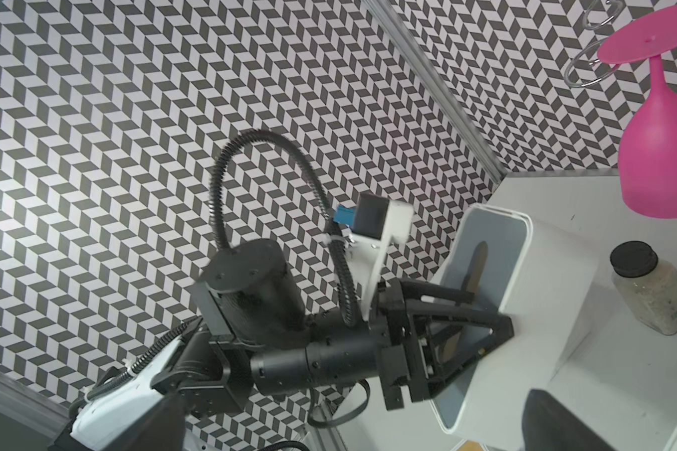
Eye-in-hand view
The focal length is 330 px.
Q: To put the small dark-capped jar @ (652,288) dead centre, is aiming the camera a bit more to the left the correct fix?
A: no
Q: Want the pink goblet @ (674,154) farther from the image centre? Push it from which side, right or left?
A: left
Q: If the camera had to face away from the pink goblet @ (674,154), which way would it rotate, right or left?
A: left
Q: Because of the small dark-capped jar @ (652,288), which side of the frame is the risky lane, left or right?
A: right
